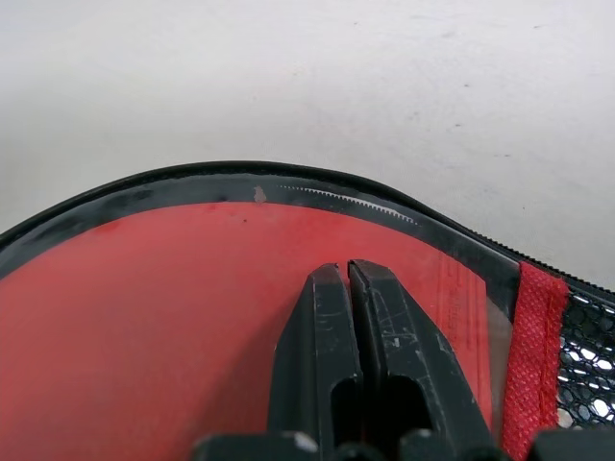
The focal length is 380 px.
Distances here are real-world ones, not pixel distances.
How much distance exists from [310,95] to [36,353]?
5.97 inches

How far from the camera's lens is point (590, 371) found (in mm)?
89

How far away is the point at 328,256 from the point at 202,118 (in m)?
0.108

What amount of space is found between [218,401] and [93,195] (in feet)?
0.276

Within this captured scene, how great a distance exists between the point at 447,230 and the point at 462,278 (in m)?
0.016

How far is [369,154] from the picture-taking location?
0.160 m

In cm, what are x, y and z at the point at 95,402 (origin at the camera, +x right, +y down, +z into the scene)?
(-5.1, 4.1, 9.0)

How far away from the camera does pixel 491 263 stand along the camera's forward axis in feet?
0.351

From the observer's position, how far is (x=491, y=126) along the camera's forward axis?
0.165 meters

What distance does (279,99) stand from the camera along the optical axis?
0.186 meters

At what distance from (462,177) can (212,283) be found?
0.103 m

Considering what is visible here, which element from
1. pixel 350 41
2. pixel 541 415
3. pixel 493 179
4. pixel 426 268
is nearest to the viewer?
pixel 541 415

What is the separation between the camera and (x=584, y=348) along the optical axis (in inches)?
3.61

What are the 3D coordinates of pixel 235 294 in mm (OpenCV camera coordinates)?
(-20, 17, 105)

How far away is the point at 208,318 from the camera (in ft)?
0.332

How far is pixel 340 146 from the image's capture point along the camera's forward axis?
0.163 metres

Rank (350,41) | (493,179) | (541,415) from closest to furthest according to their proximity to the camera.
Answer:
(541,415), (493,179), (350,41)

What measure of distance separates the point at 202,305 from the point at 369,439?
0.058 m

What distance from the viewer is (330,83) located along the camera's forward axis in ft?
0.627

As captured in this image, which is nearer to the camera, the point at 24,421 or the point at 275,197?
the point at 24,421

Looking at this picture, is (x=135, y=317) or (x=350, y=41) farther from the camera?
(x=350, y=41)

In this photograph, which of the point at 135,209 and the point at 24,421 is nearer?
the point at 24,421

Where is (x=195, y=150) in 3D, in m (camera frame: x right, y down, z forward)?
(-0.049, -0.037, 0.168)
